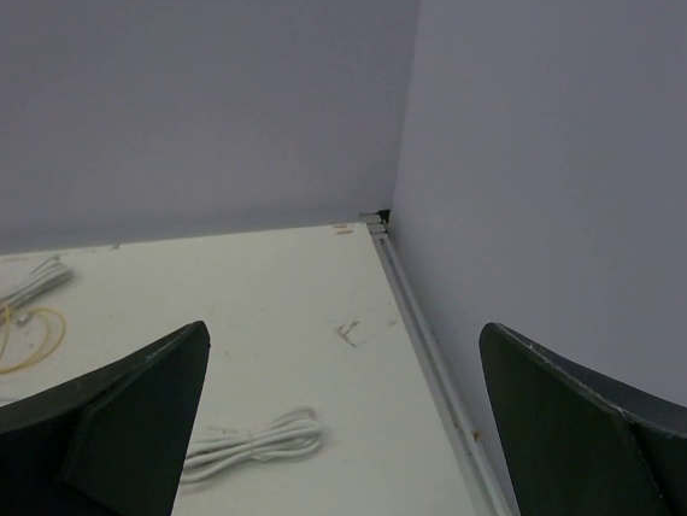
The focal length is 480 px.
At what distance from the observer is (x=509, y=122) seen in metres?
0.51

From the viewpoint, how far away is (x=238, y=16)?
662mm

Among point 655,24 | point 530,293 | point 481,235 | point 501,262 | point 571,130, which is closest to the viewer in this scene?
point 655,24

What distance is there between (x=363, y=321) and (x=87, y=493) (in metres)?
0.64

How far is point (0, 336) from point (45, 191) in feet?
0.80

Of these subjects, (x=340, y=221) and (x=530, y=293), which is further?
(x=340, y=221)

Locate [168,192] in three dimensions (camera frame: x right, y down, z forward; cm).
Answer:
(-30.0, -11.2, 81.5)

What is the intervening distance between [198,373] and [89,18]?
664mm

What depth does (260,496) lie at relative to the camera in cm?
51.6

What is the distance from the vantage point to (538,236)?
478mm

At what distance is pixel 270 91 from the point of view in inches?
29.15

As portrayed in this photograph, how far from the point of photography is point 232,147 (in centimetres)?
78.8

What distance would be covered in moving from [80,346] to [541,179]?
0.63 metres

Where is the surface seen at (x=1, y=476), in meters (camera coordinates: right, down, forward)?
(-0.045, 0.029, 0.060)

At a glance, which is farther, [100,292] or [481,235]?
[100,292]

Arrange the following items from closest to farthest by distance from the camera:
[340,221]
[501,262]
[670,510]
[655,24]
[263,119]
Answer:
1. [670,510]
2. [655,24]
3. [501,262]
4. [263,119]
5. [340,221]

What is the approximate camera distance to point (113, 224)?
83.4cm

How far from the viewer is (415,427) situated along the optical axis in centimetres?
58.8

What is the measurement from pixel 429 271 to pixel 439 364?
0.16 metres

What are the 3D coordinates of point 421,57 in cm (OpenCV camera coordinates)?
(11.7, -30.3, 72.3)

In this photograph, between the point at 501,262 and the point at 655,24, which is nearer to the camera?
the point at 655,24

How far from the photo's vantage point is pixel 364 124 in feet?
2.67
